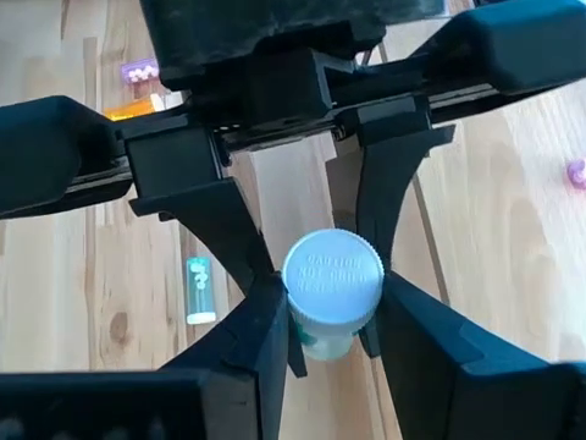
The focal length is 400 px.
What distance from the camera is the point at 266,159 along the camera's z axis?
17.65 inches

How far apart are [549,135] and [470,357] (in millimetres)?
304

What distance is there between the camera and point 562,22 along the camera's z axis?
0.106 m

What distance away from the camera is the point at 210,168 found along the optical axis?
0.106m

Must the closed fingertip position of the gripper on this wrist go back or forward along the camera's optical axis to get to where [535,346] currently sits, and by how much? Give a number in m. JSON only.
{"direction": "forward", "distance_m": 0.145}

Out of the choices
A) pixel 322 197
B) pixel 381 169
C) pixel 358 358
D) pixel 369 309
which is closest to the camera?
pixel 369 309

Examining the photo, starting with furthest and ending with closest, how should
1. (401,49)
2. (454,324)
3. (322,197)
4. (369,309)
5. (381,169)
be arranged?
(322,197) → (401,49) → (381,169) → (369,309) → (454,324)

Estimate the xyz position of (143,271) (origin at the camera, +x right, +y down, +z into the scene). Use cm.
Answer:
(-15.3, 5.3, 40.5)

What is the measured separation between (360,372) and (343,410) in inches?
1.51

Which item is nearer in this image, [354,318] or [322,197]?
[354,318]

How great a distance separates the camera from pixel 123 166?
0.113m

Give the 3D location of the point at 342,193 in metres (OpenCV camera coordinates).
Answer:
(0.018, -0.010, 0.148)

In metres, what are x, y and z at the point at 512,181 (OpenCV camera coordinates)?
(0.160, -0.028, 0.287)

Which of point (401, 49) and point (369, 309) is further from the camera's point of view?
point (401, 49)

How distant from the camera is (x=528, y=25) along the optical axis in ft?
0.349

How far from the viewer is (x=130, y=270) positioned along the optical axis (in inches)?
15.96

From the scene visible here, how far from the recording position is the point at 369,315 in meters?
0.095

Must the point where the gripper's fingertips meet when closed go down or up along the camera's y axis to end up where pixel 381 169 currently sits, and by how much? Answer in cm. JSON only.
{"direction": "up", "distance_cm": 3.5}

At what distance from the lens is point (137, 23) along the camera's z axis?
0.497 m

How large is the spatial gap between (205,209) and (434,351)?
7.0 centimetres

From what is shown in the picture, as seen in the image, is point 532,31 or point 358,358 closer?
point 532,31

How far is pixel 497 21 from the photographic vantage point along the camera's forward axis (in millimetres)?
107

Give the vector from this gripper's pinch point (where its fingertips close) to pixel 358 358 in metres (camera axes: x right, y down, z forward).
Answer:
(0.053, 0.117, 0.279)

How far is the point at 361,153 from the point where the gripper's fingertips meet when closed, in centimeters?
4.4

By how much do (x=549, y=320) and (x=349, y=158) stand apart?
8.37 inches

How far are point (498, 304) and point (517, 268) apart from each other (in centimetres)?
3.0

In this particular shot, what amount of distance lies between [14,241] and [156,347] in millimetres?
189
